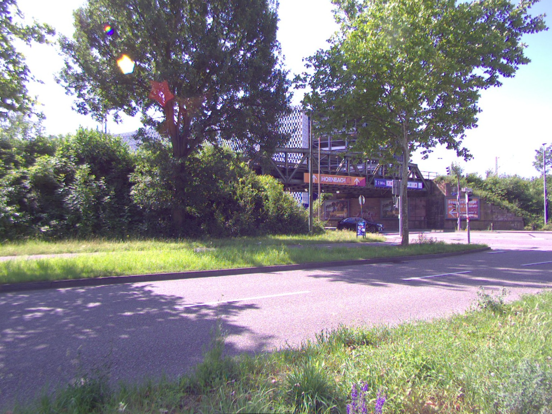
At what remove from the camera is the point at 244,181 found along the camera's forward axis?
26464mm

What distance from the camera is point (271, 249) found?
447 inches

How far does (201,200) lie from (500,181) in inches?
1668

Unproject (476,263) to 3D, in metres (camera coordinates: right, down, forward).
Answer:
(6.53, 1.79, 11.42)

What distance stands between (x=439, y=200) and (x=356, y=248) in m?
36.7

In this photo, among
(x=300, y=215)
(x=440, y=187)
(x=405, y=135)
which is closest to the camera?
(x=405, y=135)

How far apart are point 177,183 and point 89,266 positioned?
11.8m

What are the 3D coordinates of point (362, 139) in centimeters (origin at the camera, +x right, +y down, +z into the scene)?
(489, -368, 1957)

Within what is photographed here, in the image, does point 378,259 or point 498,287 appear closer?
point 498,287

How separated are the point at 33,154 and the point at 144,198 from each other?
962 centimetres

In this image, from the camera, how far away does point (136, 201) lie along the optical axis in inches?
914

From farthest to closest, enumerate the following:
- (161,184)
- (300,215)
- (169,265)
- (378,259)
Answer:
(300,215) → (161,184) → (378,259) → (169,265)

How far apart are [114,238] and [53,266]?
1044cm

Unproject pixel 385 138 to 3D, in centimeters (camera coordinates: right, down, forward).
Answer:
(596, -356, 1885)

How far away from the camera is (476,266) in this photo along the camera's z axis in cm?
1062

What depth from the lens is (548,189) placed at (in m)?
48.6

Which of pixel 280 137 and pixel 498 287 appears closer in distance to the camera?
pixel 498 287

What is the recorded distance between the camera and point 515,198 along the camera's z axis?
46010mm

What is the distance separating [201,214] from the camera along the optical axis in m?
22.9

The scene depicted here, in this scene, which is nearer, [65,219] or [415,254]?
[415,254]

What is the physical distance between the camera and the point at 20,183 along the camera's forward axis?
18843 mm

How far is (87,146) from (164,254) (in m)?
15.8

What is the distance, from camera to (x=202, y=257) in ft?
33.0
